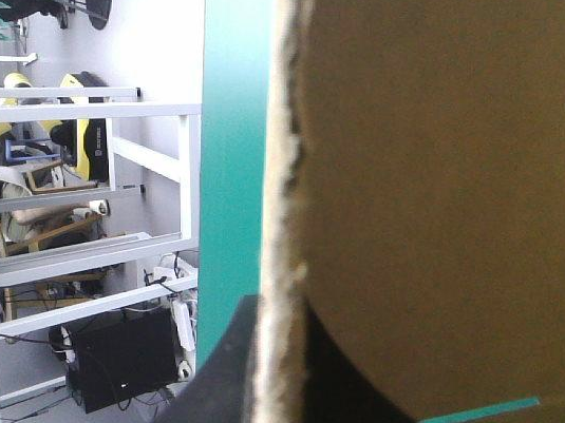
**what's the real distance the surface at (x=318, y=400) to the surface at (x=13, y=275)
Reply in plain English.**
~2.01m

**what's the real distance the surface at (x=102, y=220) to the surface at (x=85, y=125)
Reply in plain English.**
~0.85m

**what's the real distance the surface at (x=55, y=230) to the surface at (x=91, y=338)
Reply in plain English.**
~1.64m

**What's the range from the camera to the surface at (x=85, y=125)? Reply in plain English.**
It's 3.43m away.

